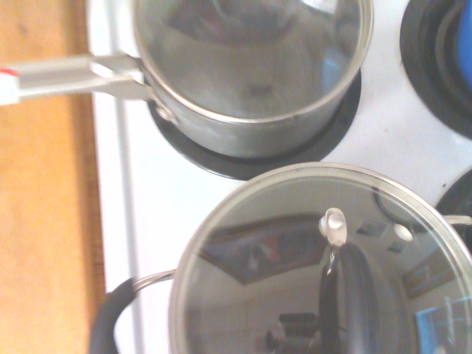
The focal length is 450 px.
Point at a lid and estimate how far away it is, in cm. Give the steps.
Location: (245, 59)
Edges: (143, 59), (362, 59)
Span in pixels = 362 - 143 = 219 px
True span: about 15.0 cm
Distance = focal length * true span / span in pixels = 450 * 15.0 / 219 = 30.8 cm
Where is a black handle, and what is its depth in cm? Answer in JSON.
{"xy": [102, 338], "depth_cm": 23.8}
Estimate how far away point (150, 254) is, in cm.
37.2
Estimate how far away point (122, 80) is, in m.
0.328
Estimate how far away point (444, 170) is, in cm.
39.7
